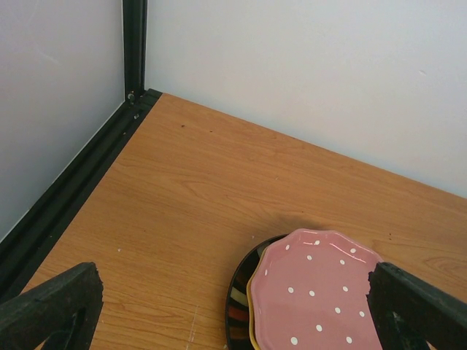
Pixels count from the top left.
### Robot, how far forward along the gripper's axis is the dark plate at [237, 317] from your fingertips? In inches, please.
5.5

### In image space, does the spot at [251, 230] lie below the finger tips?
no

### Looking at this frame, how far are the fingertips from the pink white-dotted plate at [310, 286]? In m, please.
0.261

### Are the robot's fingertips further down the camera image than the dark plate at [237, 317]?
no

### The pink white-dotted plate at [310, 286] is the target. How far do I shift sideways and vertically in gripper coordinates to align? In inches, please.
right 3.4; down 7.0

